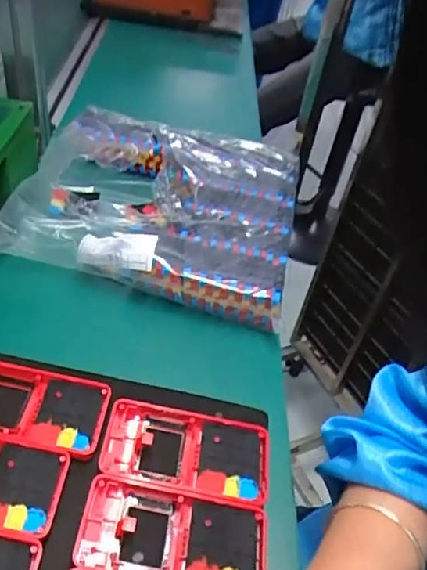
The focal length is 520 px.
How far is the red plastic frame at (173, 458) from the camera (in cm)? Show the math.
Edge pixels: (104, 434), (268, 467)
Physical size ≈ 12.4 cm
Size in pixels = √((268 - 104)² + (467 - 434)²) = 167 px
Depth = focal length × physical size / size in pixels = 520 × 12.4 / 167 = 38.6 cm
